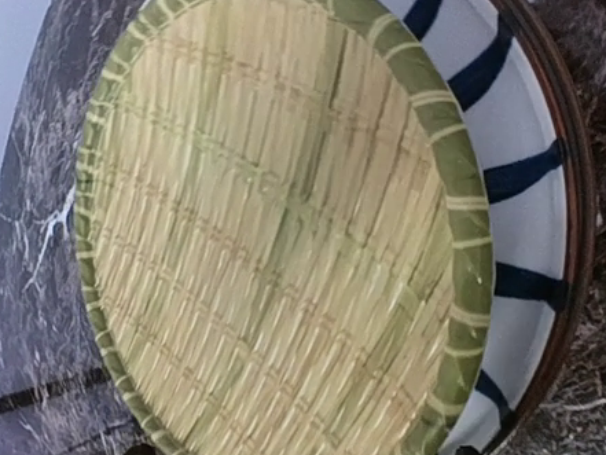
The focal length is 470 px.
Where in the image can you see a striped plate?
(521, 165)

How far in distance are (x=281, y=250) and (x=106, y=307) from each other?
0.329 feet

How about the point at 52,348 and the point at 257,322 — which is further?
the point at 52,348

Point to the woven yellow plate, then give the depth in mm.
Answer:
(272, 234), 136 mm

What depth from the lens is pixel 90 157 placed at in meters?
0.185

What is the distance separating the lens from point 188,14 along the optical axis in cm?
13.7

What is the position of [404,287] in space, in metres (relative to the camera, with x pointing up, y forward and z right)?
(-0.014, 0.104, 0.023)

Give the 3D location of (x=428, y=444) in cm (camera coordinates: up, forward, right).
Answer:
(-4.8, 9.4, 2.8)

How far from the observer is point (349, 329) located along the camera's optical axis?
0.118 meters

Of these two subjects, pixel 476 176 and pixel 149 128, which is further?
pixel 149 128

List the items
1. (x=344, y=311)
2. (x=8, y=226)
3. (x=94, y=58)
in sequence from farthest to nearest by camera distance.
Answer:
(x=8, y=226), (x=94, y=58), (x=344, y=311)

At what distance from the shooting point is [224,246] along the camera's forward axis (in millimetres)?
151

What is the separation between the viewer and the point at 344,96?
0.109m

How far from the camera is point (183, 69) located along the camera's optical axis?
14.7 cm

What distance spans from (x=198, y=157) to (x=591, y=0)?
0.422 feet

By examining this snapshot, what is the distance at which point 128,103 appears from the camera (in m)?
0.167

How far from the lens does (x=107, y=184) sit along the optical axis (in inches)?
7.23

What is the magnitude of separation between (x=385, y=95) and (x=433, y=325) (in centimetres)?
5.1

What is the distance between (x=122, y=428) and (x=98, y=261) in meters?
0.155
